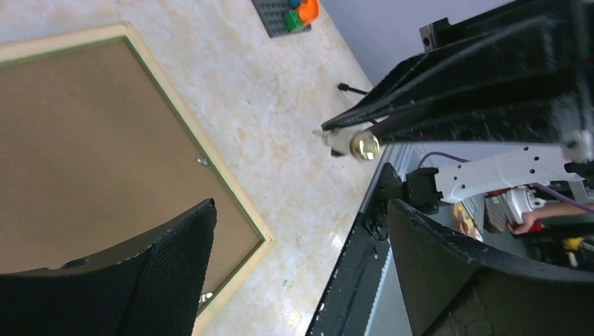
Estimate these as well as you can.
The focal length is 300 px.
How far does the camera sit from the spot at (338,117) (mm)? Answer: Roughly 193 mm from the viewpoint.
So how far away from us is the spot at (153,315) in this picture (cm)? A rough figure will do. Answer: Depth: 9 cm.
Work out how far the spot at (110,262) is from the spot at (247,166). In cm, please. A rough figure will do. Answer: Somewhere around 38 cm.
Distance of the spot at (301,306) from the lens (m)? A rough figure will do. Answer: Around 0.46 m.
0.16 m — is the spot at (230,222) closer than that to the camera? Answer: No.
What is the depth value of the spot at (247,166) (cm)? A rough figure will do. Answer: Around 45 cm.
